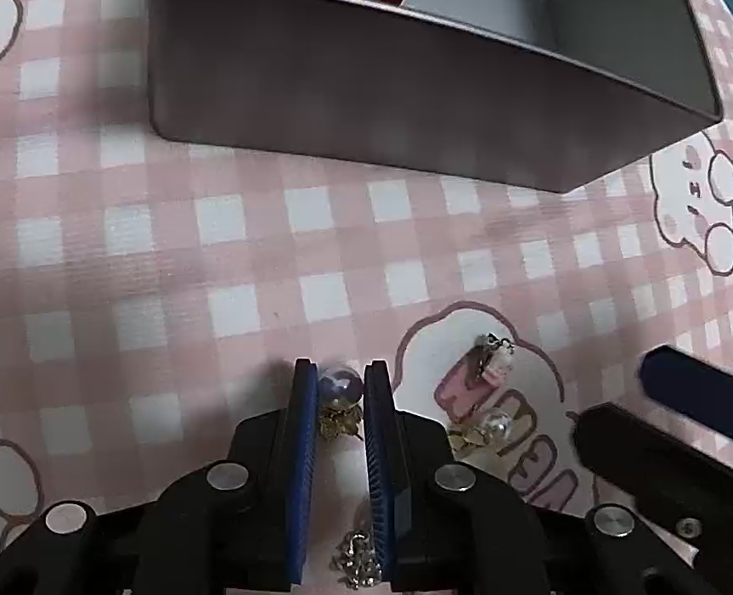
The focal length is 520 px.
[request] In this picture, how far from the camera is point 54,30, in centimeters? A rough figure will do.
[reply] 12 centimeters
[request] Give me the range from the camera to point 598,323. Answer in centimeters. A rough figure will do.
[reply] 17 centimeters
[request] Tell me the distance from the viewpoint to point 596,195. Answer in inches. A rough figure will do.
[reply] 7 inches
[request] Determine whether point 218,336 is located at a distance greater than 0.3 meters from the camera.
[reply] no
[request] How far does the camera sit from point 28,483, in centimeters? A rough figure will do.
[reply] 10 centimeters
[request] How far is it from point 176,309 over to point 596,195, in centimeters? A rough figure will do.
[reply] 15 centimeters
